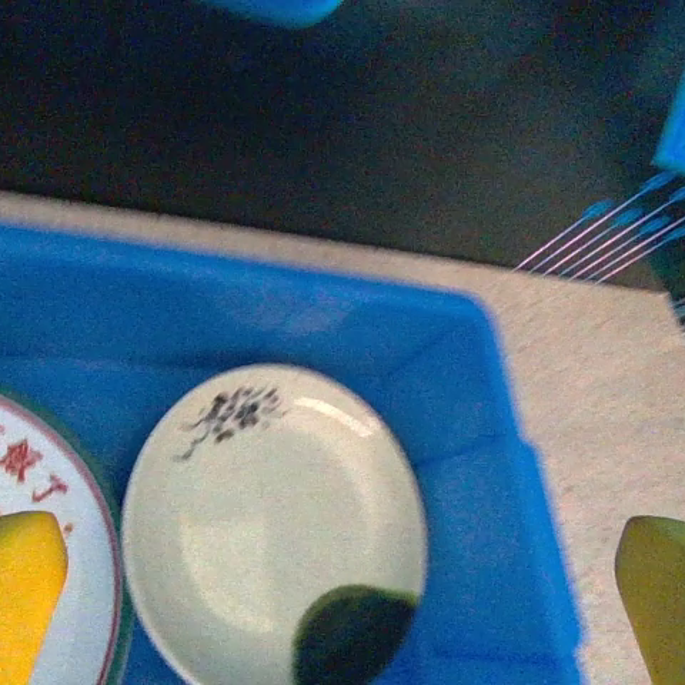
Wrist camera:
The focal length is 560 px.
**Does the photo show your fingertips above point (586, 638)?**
Yes.

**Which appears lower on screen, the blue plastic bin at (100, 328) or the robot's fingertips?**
The robot's fingertips are lower in the 2D image.

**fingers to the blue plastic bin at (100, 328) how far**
Something like 18.3 centimetres.

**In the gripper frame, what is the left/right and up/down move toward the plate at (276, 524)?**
Go 3.1 centimetres to the left and 13.0 centimetres down.

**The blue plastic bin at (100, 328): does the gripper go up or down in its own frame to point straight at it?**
It's down.

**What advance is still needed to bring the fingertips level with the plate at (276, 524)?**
The plate at (276, 524) is 13.3 centimetres ahead.

